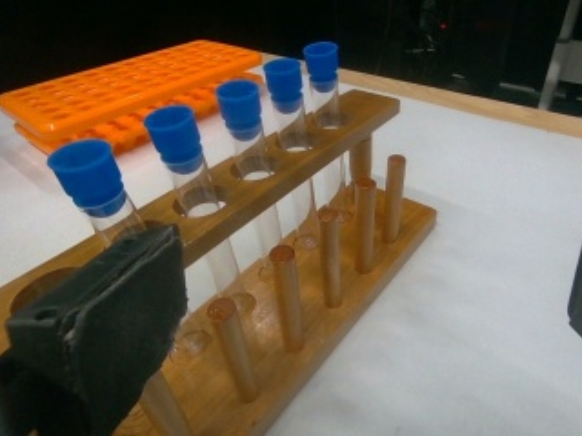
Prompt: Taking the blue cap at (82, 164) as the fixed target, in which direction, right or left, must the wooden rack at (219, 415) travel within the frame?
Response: left

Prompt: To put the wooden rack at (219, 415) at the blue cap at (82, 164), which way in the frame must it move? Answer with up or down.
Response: up

